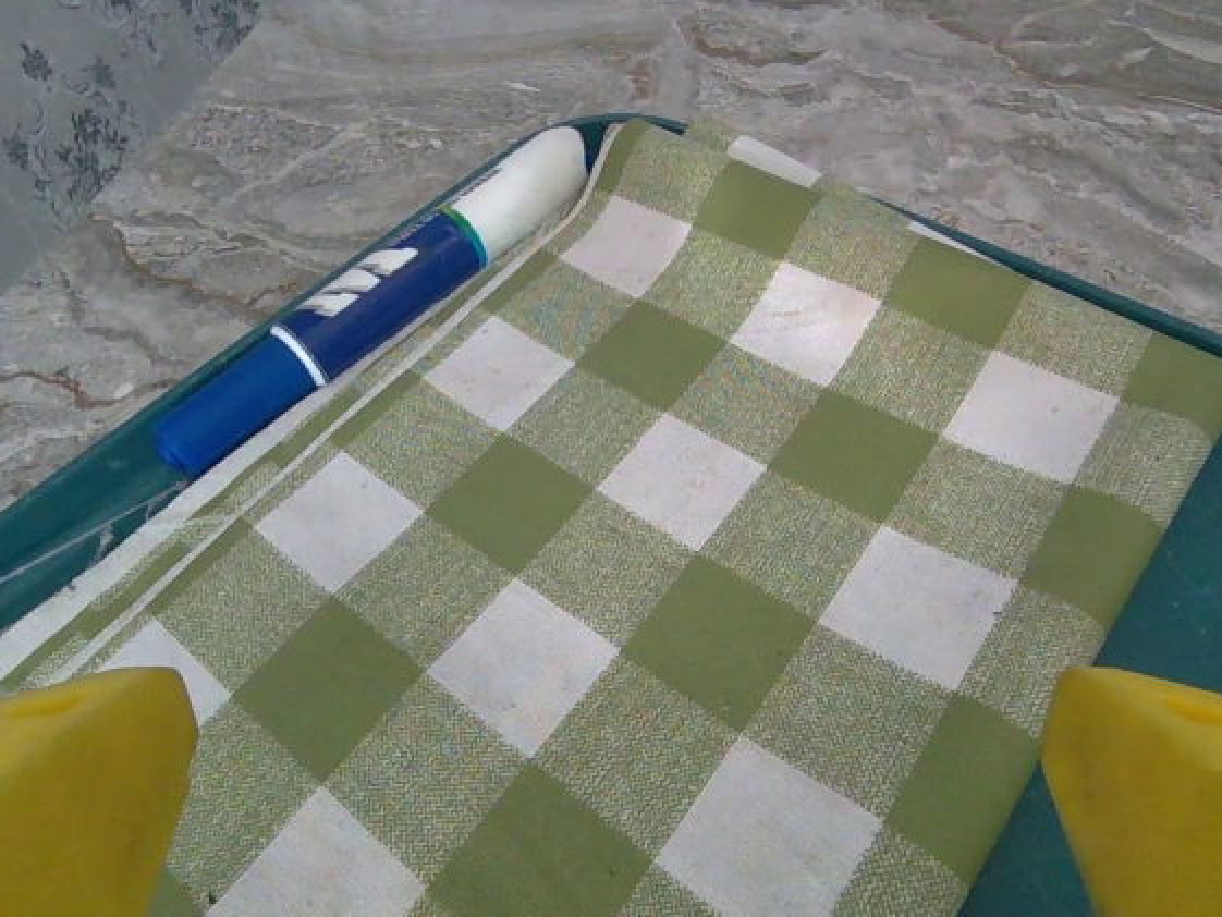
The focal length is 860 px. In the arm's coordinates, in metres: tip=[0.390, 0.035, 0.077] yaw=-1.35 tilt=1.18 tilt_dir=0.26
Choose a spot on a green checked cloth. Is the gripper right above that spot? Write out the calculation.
Green checked cloth: at (767, 526)
Spot straight below the gripper: (640, 842)
Error right in the picture: about 0.026 m
Error up in the picture: about 0.055 m
Picture right, in the arm's axes = (cos(yaw), sin(yaw)) = (cos(-1.35), sin(-1.35)) = (0.219, -0.976)
Picture up, in the arm's axes = (-sin(yaw), cos(yaw)) = (0.976, 0.219)
Move = error right * picture right + error up * picture up = 0.026 * (0.219, -0.976) + 0.055 * (0.976, 0.219) = (0.059, -0.013) m
New position = tip + move = (0.390, 0.035) + (0.059, -0.013) = (0.449, 0.022) m
Distance to move = sqrt(0.059^2 + (-0.013)^2) = 0.060 m
Lined up (within 0.02 m)? 0.060 >= 0.02, so no
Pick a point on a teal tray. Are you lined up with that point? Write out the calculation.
Teal tray: at (1181, 610)
Spot straight below the gripper: (640, 842)
Error right in the picture: about 0.094 m
Error up in the picture: about 0.034 m
Picture right, in the arm's axes = (cos(yaw), sin(yaw)) = (cos(-1.35), sin(-1.35)) = (0.219, -0.976)
Picture up, in the arm's axes = (-sin(yaw), cos(yaw)) = (0.976, 0.219)
Move = error right * picture right + error up * picture up = 0.094 * (0.219, -0.976) + 0.034 * (0.976, 0.219) = (0.054, -0.084) m
New position = tip + move = (0.390, 0.035) + (0.054, -0.084) = (0.444, -0.049) m
Distance to move = sqrt(0.054^2 + (-0.084)^2) = 0.100 m
Lined up (within 0.02 m)? 0.100 >= 0.02, so no
